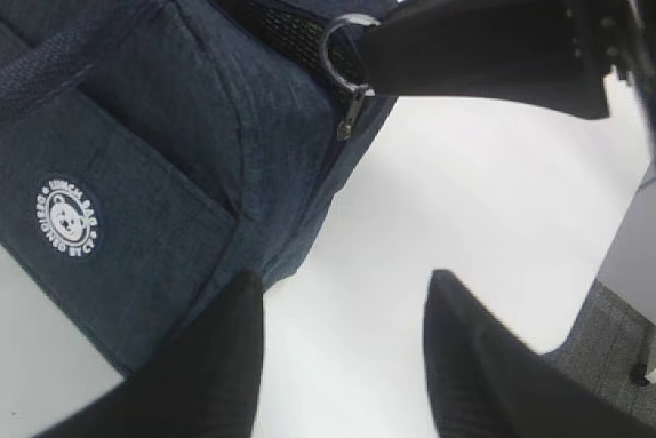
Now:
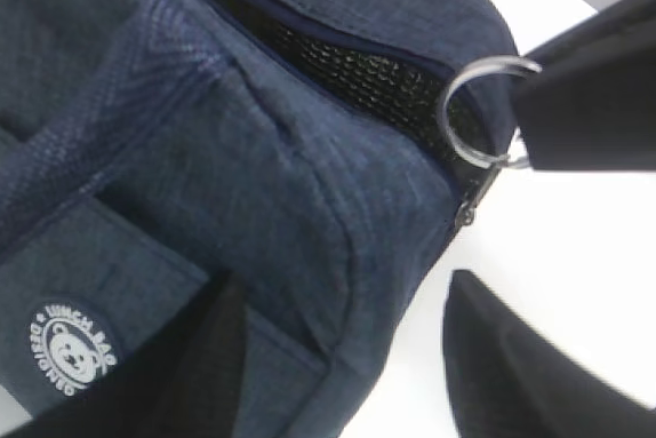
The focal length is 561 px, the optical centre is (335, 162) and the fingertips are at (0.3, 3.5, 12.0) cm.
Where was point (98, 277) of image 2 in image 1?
[88, 158]
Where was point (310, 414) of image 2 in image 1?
[225, 258]
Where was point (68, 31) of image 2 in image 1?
out of view
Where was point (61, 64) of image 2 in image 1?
[71, 3]
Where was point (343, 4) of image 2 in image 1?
out of view
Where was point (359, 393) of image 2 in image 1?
[258, 239]
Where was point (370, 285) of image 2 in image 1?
[253, 149]
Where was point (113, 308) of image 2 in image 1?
[97, 182]
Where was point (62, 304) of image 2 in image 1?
[61, 179]
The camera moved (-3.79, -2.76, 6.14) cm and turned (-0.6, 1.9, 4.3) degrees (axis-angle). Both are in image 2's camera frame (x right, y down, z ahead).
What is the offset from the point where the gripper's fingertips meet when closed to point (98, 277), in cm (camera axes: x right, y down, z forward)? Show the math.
In image 1: (88, 158)
Lens distortion: small
Corrected for the turn = (88, 158) rotated by (0.6, -1.9, -4.3) degrees = (66, 172)
Disparity in y = 172 − 277 = -105 px
Pixels from centre = 172 − 162 = 10 px
Depth = (focal length × move down − pixels from centre × move ahead) / disparity = (561 × (-2.76) − 10 × 6.14) / (-105) = (-1548.36 − 61.4) / (-105) = -1609.76 / (-105) = 15.3 cm
Right of the camera = (x − centre x) × depth / focal length = (98 − 335) × 15.3 / 561 = -6.5 cm
Down from the camera = (y − centre y) × depth / focal length = (277 − 162) × 15.3 / 561 = 3.1 cm
From the fingertips = (right, down, depth) − fingertips = (-6.5, 3.1, 15.3) − (0.3, 3.5, 12.0) = (-6.8, -0.4, 3.3) cm
Is that point where the fingertips would close? no
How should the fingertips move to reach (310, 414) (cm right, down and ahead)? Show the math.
In image 1: (225, 258)
Lens distortion: small
Corrected for the turn = (225, 258) rotated by (0.6, -1.9, -4.3) degrees = (213, 261)
Disparity in y = 261 − 414 = -153 px
Pixels from centre = 261 − 162 = 99 px
Depth = (focal length × move down − pixels from centre × move ahead) / disparity = (561 × (-2.76) − 99 × 6.14) / (-153) = (-1548.36 − 607.86) / (-153) = -2156.22 / (-153) = 14.1 cm
Right of the camera = (x − centre x) × depth / focal length = (310 − 335) × 14.1 / 561 = -0.6 cm
Down from the camera = (y − centre y) × depth / focal length = (414 − 162) × 14.1 / 561 = 6.3 cm
From the fingertips = (right, down, depth) − fingertips = (-0.6, 6.3, 14.1) − (0.3, 3.5, 12.0) = (-0.9, 2.8, 2.1) cm
Is that point where the fingertips would close? no
